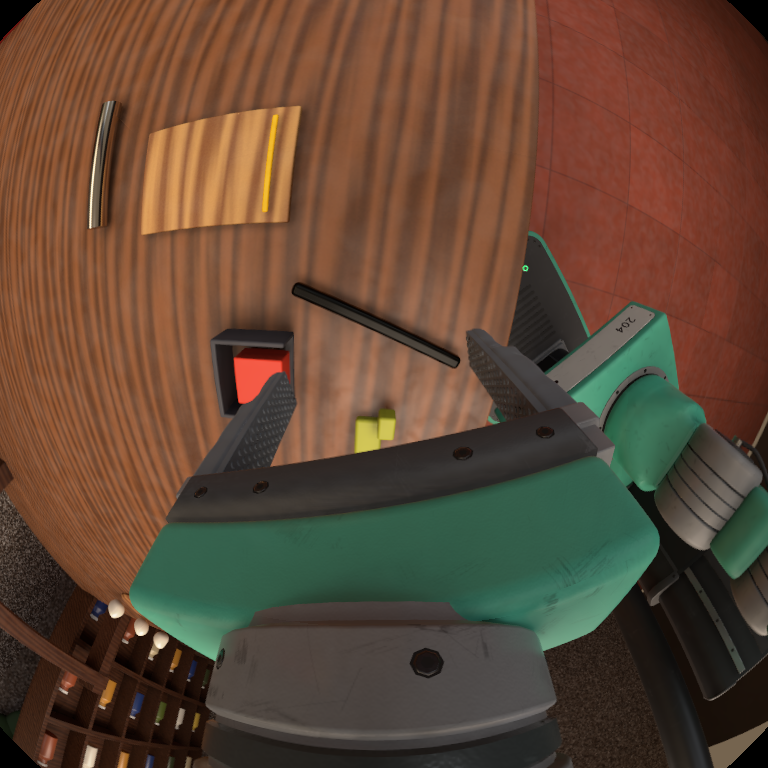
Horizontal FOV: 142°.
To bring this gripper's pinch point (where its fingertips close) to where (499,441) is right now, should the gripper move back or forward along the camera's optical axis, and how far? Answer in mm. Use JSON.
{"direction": "back", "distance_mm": 117}

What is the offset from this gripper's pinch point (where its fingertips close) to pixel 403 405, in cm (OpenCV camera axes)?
(2.5, 3.3, 15.3)

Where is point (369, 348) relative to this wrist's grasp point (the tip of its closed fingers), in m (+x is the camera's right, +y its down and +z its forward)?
(-0.011, -0.026, 0.124)

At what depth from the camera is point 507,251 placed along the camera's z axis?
0.27 metres

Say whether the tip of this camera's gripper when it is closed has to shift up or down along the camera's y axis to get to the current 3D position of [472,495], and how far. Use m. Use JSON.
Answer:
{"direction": "down", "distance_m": 0.031}

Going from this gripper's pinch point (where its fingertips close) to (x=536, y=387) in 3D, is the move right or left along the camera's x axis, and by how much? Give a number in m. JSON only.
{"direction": "right", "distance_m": 0.059}

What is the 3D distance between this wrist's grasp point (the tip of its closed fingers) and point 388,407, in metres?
0.16

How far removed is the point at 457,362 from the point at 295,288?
0.563ft

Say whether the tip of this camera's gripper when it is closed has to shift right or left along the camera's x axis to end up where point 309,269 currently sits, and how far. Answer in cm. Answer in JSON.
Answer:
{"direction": "left", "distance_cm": 6.6}

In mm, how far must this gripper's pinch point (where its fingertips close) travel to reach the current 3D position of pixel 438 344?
140

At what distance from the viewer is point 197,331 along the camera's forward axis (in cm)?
29.4

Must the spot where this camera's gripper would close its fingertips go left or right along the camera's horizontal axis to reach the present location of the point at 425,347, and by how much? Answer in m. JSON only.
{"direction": "right", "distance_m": 0.044}

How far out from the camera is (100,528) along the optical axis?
1.577ft

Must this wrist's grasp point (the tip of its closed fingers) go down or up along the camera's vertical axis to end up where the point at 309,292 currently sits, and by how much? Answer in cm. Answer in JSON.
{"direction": "up", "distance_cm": 7.4}

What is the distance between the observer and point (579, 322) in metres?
0.85

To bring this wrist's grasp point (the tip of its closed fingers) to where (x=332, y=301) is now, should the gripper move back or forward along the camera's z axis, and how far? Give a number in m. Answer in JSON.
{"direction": "forward", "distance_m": 0.089}

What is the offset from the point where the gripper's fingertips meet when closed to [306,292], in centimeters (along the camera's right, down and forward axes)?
(-6.7, -7.4, 8.4)

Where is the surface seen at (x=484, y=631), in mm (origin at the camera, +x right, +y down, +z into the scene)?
(13, 33, 31)
